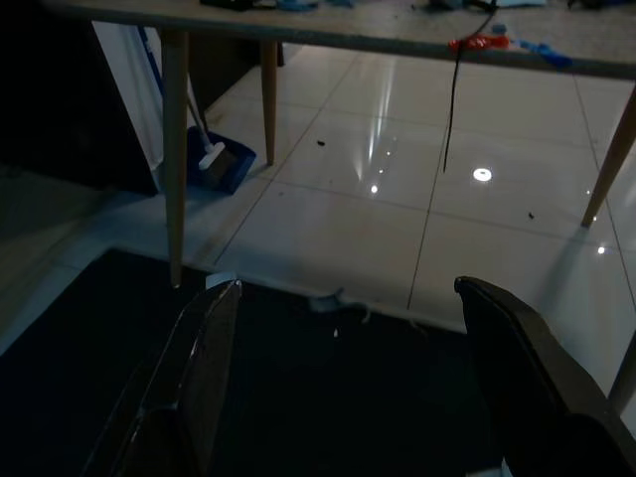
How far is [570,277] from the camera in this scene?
105.0 centimetres

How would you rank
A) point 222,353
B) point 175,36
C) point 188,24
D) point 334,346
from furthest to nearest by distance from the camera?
point 334,346, point 175,36, point 188,24, point 222,353

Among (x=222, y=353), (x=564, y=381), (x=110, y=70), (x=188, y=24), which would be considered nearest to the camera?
(x=564, y=381)

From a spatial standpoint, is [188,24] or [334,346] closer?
[188,24]

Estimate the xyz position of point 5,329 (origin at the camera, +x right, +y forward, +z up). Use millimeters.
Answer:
(-789, 1012, -243)

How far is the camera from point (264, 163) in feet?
4.869

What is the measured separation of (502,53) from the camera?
0.460 metres

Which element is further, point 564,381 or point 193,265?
point 193,265

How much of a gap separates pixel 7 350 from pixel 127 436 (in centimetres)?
118.3

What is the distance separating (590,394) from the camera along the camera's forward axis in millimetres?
67

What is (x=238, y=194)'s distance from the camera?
136.5 centimetres

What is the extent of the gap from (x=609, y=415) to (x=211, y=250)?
1.177 meters

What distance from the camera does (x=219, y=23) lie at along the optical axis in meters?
0.557

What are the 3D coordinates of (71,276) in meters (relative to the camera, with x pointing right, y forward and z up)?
(-0.699, 1.132, -0.123)

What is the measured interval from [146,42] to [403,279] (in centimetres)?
100.4

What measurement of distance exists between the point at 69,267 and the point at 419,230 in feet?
3.374

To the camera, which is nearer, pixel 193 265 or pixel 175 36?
pixel 175 36

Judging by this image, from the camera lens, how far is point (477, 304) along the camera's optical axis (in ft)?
0.322

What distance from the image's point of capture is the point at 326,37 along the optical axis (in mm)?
508

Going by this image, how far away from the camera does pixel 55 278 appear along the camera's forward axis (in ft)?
3.704

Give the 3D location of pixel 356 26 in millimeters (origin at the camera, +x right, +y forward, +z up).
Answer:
(47, 509, 261)

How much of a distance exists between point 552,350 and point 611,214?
141.5 cm

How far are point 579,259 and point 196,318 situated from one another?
1249mm
